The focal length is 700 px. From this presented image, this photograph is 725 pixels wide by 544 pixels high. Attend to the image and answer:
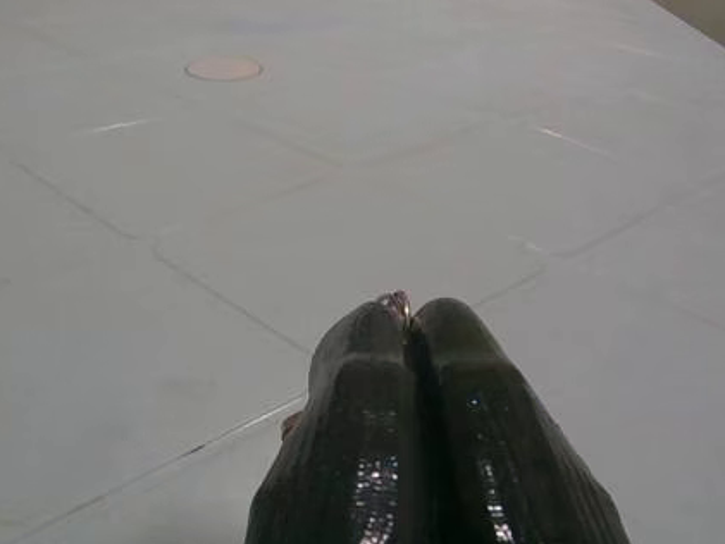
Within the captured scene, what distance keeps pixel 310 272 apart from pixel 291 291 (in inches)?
0.55

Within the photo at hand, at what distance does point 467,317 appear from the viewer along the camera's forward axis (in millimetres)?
89

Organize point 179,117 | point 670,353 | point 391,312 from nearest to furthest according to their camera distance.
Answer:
1. point 391,312
2. point 670,353
3. point 179,117

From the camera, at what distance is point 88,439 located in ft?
0.588

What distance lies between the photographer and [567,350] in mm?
222

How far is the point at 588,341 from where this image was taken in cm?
22.7

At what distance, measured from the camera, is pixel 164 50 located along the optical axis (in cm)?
47.1

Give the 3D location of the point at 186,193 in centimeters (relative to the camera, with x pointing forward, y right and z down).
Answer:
(29.7, -7.6, -3.4)

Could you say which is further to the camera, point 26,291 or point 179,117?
point 179,117

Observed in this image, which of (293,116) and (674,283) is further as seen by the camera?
(293,116)

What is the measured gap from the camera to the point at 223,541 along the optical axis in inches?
6.13

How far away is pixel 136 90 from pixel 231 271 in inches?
8.04

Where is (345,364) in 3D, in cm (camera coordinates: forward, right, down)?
(7.5, -0.2, 1.0)

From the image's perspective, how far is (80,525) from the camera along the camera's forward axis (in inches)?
6.17

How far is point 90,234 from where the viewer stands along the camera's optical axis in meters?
0.264

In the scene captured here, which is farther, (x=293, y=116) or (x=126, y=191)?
(x=293, y=116)

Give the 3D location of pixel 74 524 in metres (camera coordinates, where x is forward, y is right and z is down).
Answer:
(0.157, -0.067, 0.059)

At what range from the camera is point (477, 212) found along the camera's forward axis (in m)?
0.297

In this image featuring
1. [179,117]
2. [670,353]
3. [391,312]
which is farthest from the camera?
[179,117]

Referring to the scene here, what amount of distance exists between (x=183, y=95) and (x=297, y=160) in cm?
11.1

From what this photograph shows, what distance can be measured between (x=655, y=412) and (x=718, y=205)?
15.5 centimetres

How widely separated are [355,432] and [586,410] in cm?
15.1

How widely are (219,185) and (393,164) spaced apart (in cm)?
8.3
